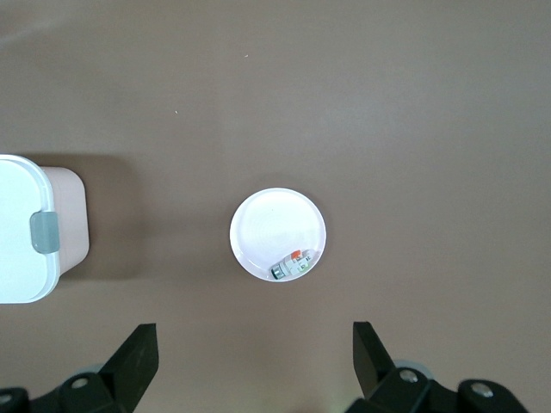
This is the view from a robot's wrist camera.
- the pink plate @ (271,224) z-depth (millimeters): 649
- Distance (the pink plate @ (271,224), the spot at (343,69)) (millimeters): 317
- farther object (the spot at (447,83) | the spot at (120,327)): spot at (120,327)
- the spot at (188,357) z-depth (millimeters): 702
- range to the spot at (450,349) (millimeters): 676
